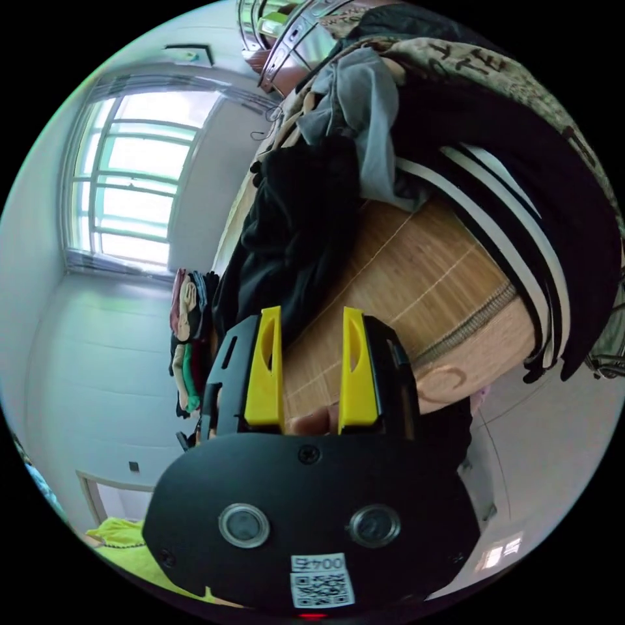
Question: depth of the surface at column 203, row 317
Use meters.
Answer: I'd estimate 0.826 meters.

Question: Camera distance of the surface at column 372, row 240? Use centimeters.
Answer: Somewhere near 16.3 centimeters.

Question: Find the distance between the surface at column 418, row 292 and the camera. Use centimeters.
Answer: 12.5 centimeters or so.

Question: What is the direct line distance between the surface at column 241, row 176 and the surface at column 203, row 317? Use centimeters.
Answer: Somewhere around 146.3 centimeters.

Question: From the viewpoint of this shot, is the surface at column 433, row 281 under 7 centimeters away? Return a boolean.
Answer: False

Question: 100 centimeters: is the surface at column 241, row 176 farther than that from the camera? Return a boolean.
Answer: True

